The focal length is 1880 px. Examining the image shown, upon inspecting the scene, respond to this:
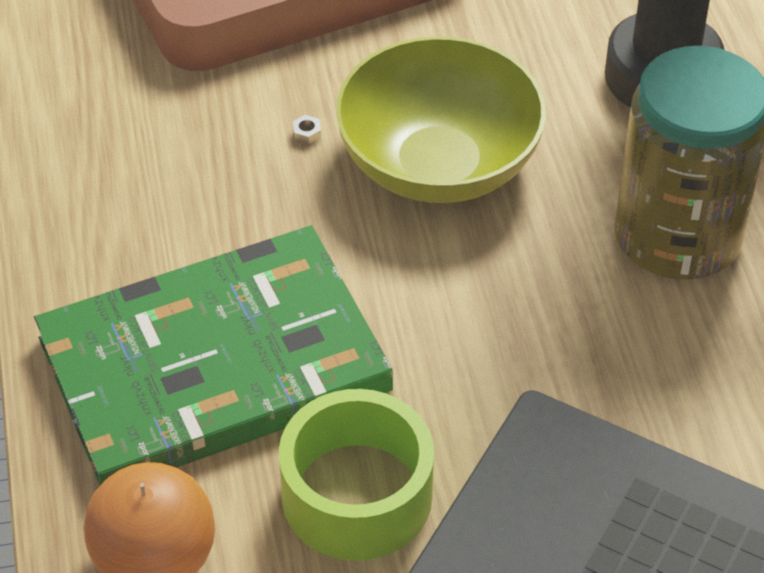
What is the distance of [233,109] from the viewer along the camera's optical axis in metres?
1.384

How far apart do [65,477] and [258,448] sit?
122 mm

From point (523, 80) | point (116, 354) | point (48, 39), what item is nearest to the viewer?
point (116, 354)

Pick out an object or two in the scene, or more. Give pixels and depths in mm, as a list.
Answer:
- book (210, 354): 1210 mm
- nut (307, 124): 1367 mm

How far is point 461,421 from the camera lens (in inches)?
47.38

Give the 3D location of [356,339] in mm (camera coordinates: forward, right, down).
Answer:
(1218, -17, 34)

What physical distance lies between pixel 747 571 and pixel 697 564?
0.096ft

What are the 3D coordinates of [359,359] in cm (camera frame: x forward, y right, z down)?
(120.7, -1.4, 4.7)

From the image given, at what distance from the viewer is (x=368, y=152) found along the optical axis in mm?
1338

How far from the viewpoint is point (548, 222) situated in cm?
131.2

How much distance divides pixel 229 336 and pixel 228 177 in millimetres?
164

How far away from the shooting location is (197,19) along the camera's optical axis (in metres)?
1.442

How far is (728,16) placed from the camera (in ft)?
4.751

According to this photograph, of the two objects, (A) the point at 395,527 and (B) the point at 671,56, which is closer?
(A) the point at 395,527

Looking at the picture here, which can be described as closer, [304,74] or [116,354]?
[116,354]

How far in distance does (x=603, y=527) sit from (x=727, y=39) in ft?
1.518

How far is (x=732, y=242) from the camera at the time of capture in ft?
4.131

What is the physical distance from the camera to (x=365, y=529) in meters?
1.111
